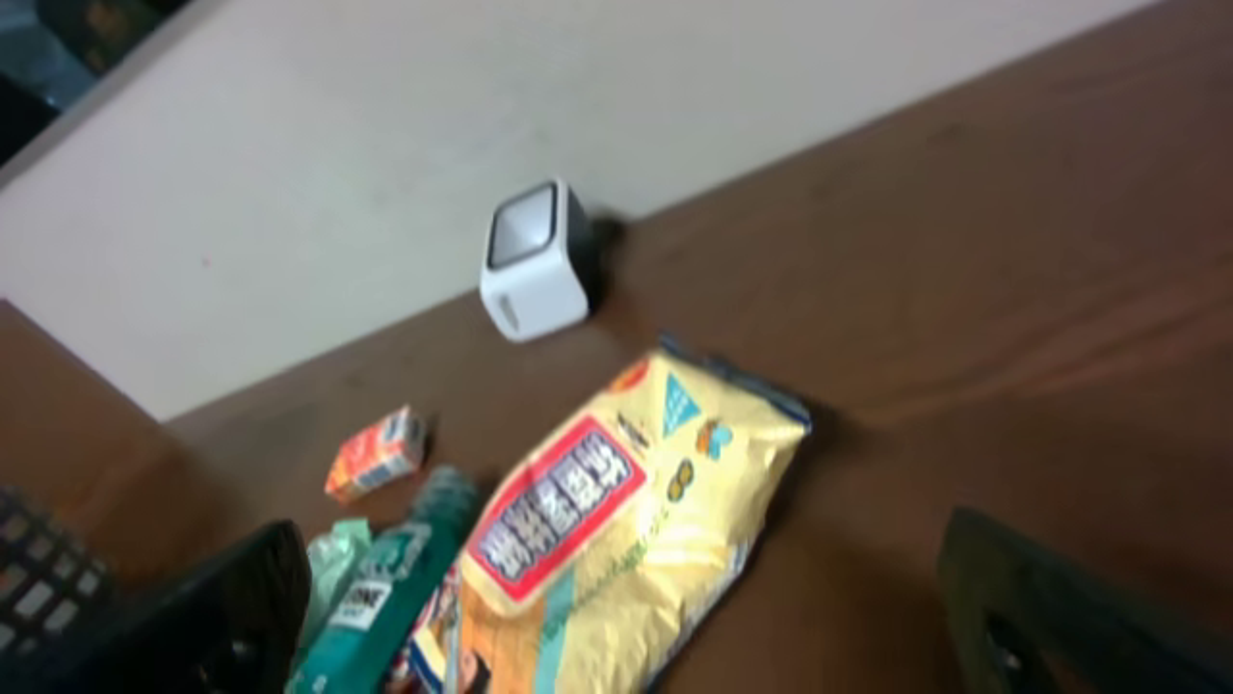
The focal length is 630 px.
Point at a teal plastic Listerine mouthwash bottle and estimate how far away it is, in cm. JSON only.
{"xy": [405, 565], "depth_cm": 31.8}
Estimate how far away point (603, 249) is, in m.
0.62
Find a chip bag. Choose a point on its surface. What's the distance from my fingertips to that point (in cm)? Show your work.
Where the fingertips would meet: pixel (609, 573), depth ~ 9.5 cm
Chip bag: pixel (602, 560), depth ~ 26.8 cm
Ahead = object depth - fingertip depth = 26.8 - 9.5 = 17.3 cm
Right of the fingertips ~ -0.4 cm
Down from the fingertips ~ 5.8 cm
Distance = sqrt(ahead**2 + right**2 + down**2) = sqrt(17.3**2 + (-0.4)**2 + 5.8**2) = 18.3 cm
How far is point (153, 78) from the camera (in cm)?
62.4
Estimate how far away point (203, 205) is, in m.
0.71
